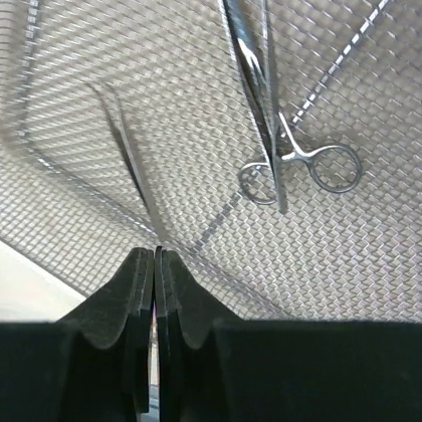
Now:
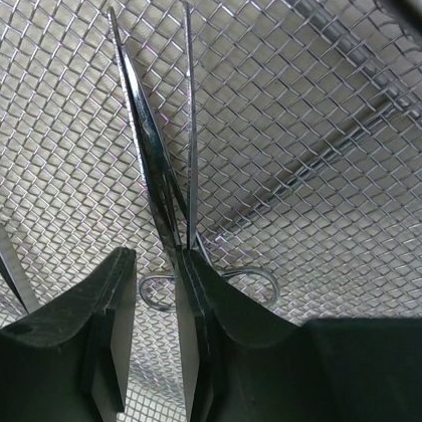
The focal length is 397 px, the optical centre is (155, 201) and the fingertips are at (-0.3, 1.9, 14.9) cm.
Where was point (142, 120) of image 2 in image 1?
[229, 9]
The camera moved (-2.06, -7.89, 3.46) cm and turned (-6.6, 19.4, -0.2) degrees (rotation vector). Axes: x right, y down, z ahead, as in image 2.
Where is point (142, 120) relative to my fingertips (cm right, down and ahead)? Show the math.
Same point in image 1: (229, 9)
Lens distortion: small
With the camera's turn undone = (229, 9) rotated by (6.6, -19.4, 0.2) degrees = (94, -50)
Shift in y = -50 − 120 = -170 px
Pixels from centre = -50 − 201 = -251 px
Depth = (focal length × move down − pixels from centre × move ahead) ÷ shift = (397 × (-7.89) − (-251) × 3.46) ÷ (-170) = (-3132.33 − (-868.46)) ÷ (-170) = -2263.87 ÷ (-170) = 13.3 cm
Right of the camera = (x − centre x) × depth ÷ focal length = (142 − 155) × 13.3 ÷ 397 = -0.4 cm
Down from the camera = (y − centre y) × depth ÷ focal length = (120 − 201) × 13.3 ÷ 397 = -2.7 cm
From the fingertips = (right, down, depth) − fingertips = (-0.4, -2.7, 13.3) − (-0.3, 1.9, 14.9) = (-0.1, -4.6, -1.6) cm
Between the fingers? no
